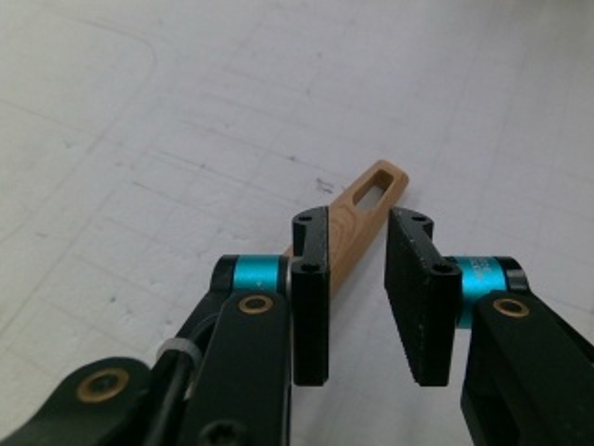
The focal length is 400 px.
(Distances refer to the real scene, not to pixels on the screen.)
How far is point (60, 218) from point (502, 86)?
214mm

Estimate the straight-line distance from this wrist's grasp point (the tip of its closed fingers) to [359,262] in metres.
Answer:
0.04

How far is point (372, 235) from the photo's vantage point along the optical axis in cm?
15.1

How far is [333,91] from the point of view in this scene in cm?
20.0

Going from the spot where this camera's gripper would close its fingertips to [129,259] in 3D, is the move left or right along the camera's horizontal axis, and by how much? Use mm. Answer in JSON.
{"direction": "left", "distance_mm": 84}

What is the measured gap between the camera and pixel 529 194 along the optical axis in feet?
0.54

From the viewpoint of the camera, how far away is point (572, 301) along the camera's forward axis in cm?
14.1

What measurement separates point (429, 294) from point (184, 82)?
182 mm

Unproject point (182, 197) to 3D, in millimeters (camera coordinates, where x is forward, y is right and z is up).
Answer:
(177, -49, 11)

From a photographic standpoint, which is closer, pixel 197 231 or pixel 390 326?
pixel 390 326

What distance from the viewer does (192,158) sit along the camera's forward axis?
18.7cm

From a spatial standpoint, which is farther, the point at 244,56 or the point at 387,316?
the point at 244,56

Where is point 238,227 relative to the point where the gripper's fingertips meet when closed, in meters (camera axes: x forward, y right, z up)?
(0.056, -0.041, 0.004)

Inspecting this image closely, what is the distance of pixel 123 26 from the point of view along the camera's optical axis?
0.24 meters

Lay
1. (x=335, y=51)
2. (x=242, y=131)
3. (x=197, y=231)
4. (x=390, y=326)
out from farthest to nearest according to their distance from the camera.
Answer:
(x=335, y=51) → (x=242, y=131) → (x=197, y=231) → (x=390, y=326)

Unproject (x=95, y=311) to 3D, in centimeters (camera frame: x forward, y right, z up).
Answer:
(15.5, -7.6, -3.3)

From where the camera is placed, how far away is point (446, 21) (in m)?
0.22

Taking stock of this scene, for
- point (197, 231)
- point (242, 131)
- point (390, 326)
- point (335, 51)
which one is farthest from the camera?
point (335, 51)

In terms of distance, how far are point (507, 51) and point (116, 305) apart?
22.3cm

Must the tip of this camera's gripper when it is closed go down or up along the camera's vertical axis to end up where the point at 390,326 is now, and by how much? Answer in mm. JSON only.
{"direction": "down", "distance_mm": 31}

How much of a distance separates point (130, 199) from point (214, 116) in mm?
56

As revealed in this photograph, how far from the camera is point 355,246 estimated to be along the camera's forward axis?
141mm

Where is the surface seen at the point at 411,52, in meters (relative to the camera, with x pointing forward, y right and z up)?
(0.210, 0.061, 0.090)

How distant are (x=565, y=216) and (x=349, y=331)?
10.1cm

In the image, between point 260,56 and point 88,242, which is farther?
point 260,56

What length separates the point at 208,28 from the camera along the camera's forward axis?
0.23 meters

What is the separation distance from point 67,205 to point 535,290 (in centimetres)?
19.4
